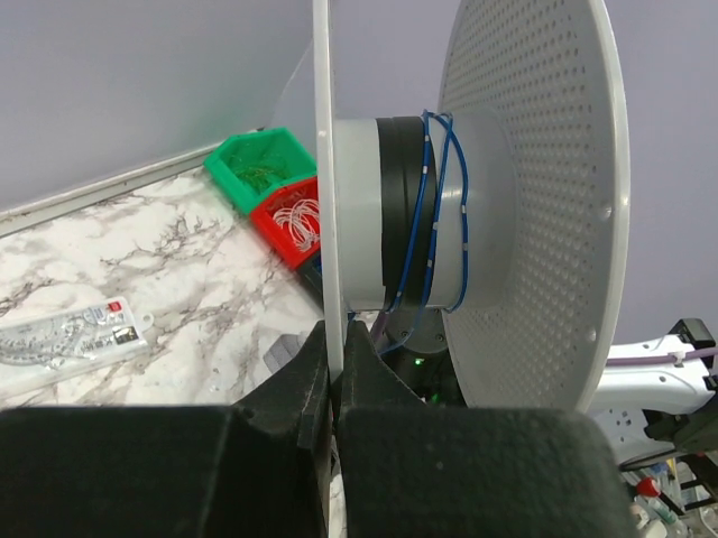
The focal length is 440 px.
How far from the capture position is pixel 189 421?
0.033 m

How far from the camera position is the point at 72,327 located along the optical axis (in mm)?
500

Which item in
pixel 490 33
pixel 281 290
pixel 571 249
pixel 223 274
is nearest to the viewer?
pixel 571 249

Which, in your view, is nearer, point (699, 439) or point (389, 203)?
point (389, 203)

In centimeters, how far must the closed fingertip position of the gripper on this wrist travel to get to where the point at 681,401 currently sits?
39.0

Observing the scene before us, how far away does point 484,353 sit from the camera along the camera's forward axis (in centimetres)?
17.5

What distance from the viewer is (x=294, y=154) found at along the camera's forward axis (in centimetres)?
84.9

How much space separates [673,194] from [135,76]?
75.9cm

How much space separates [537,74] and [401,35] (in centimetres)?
72.8

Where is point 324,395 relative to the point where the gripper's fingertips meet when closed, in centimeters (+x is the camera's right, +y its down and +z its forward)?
(0.0, 0.4, -6.5)

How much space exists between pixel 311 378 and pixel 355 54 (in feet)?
2.744

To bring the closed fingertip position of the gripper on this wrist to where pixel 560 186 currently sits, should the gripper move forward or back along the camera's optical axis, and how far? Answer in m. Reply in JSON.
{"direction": "back", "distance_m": 0.029}

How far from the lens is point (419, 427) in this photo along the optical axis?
0.032 m

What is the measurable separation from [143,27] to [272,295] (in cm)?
39.1

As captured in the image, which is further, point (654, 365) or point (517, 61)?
point (654, 365)

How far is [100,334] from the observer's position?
1.682 ft

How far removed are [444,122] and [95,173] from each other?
0.641m

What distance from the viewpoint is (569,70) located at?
113 mm

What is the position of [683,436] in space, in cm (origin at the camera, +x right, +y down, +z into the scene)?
(30.7, 15.5, 41.6)

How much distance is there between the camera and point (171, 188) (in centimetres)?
70.4

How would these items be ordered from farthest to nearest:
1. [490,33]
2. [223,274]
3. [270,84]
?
[270,84] → [223,274] → [490,33]

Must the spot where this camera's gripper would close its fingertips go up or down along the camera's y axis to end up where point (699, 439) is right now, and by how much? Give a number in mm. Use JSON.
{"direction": "down", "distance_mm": 136}

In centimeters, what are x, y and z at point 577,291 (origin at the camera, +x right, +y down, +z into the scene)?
(5.7, 0.5, 11.6)

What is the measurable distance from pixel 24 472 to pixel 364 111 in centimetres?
89.4

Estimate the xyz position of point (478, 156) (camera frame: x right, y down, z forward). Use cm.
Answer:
(3.8, -3.9, 14.6)

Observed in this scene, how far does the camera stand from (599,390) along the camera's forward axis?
0.388 m

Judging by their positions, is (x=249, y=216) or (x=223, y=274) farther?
(x=249, y=216)
